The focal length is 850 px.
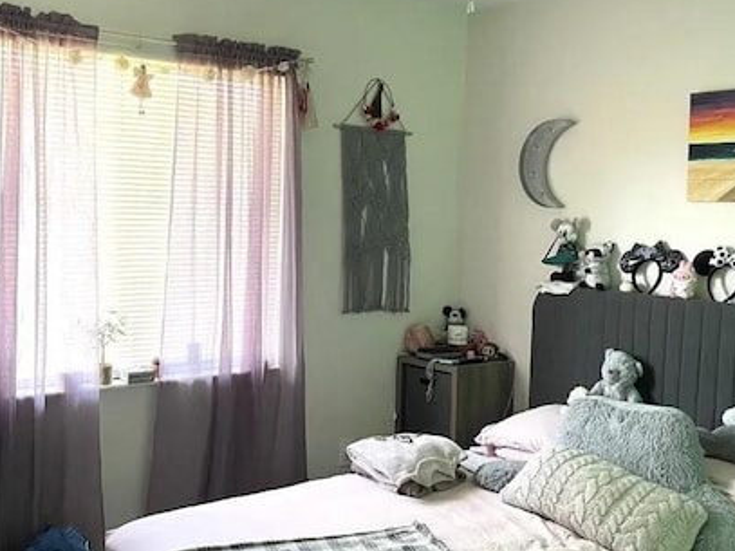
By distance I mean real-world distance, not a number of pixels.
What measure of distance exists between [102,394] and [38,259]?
60 centimetres

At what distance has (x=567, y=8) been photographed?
3.85 m

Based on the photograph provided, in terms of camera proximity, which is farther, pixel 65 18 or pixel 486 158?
pixel 486 158

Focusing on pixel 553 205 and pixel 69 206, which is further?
pixel 553 205

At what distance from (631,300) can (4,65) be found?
2.57 metres

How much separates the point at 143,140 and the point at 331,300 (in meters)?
1.13

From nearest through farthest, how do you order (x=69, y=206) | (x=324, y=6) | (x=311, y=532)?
(x=311, y=532) → (x=69, y=206) → (x=324, y=6)

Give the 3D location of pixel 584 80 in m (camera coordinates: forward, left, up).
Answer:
(3.80, -0.96, 0.87)

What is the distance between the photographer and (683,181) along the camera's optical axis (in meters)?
3.46

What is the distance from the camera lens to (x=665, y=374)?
3.44 m

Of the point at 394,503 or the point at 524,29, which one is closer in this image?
the point at 394,503

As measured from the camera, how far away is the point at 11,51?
116 inches

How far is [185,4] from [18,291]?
4.27 feet

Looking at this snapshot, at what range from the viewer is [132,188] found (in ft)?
10.9

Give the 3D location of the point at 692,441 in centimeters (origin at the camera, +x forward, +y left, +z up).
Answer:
(284, -106, -54)

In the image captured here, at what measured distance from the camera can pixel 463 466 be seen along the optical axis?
3222mm

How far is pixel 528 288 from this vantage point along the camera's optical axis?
159 inches

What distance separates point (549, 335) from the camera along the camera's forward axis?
3.84 metres

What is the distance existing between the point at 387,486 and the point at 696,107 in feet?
6.24

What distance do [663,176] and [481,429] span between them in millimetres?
1400

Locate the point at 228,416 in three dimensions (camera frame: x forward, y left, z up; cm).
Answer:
(351, 58, -58)

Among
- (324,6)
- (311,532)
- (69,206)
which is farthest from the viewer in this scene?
(324,6)

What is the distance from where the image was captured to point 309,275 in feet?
12.5
